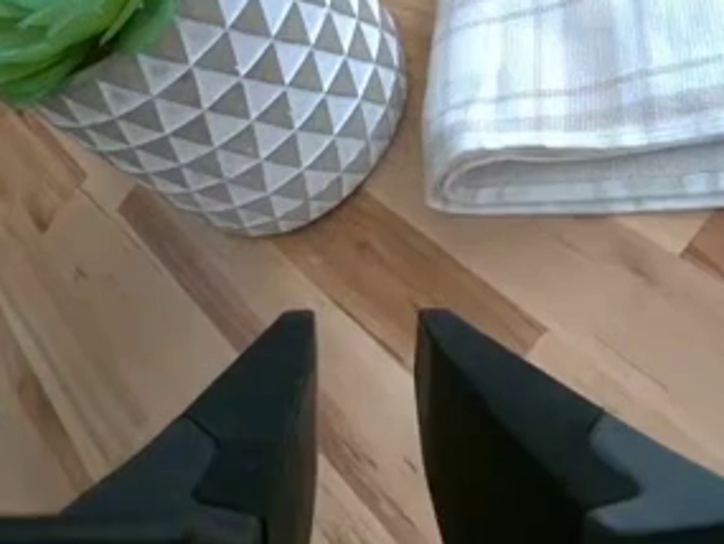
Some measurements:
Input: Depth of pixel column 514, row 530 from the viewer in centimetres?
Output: 7.5 cm
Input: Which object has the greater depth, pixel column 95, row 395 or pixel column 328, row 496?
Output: pixel column 95, row 395
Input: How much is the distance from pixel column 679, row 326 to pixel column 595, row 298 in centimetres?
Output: 2.8 cm
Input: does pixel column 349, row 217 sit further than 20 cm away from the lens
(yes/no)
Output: yes
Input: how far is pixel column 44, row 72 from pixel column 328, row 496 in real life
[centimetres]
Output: 17.9 cm
